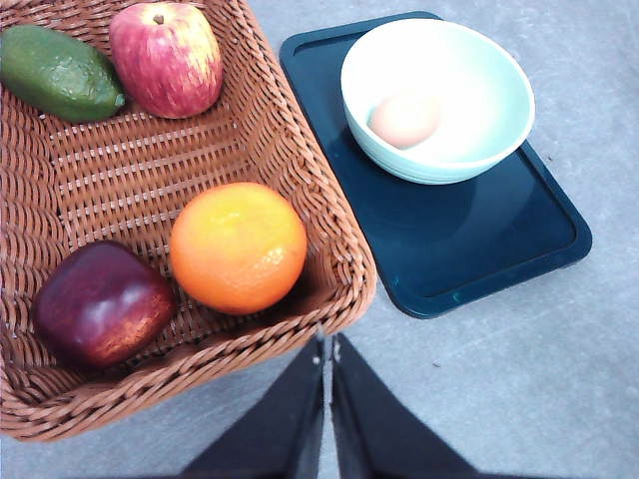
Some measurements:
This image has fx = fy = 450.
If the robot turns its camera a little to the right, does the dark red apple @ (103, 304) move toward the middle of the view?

No.

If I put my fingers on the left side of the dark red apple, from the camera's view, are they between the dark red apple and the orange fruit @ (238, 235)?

No.

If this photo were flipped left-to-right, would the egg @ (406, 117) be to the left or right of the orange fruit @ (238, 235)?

Left.

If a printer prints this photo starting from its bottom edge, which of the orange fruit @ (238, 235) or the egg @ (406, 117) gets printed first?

The orange fruit.

